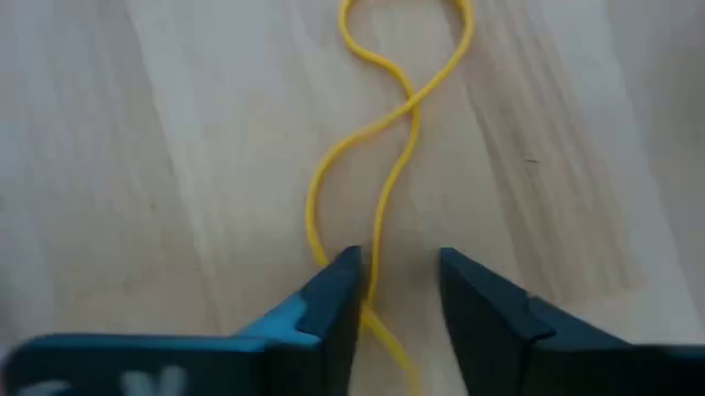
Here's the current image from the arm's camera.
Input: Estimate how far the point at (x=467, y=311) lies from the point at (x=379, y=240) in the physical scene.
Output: Going straight from the point at (x=379, y=240) to the point at (x=467, y=311) covers 2.7 centimeters.
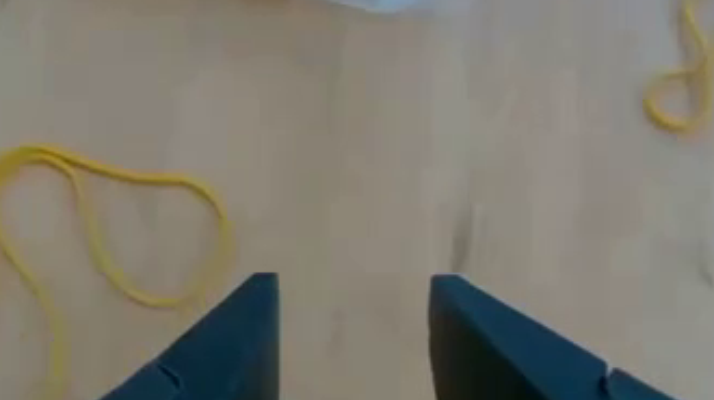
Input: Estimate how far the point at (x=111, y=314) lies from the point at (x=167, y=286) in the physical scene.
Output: Going straight from the point at (x=167, y=286) to the point at (x=111, y=314) covers 1.8 centimeters.
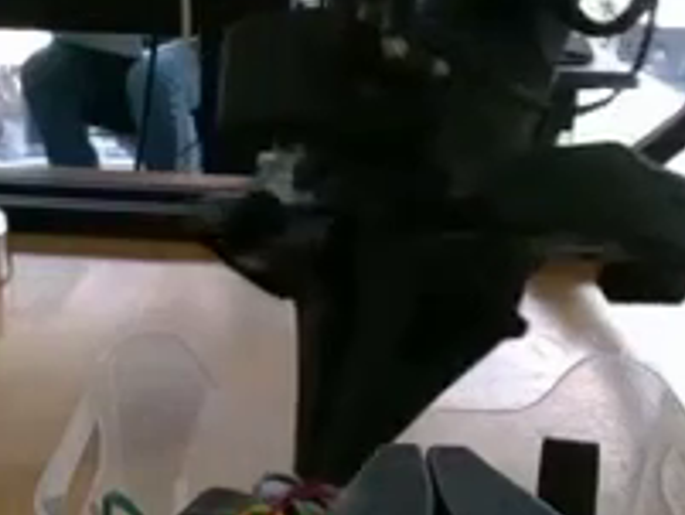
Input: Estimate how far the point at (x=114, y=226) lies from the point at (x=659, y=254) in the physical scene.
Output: Going straight from the point at (x=659, y=254) to the point at (x=114, y=226) covers 50.4 centimeters.
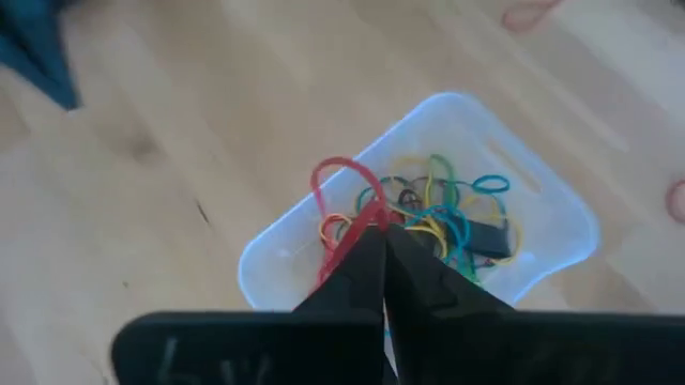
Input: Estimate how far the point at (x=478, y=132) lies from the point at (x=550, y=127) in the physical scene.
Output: Going straight from the point at (x=550, y=127) to the point at (x=478, y=132) covers 6.5 centimeters.
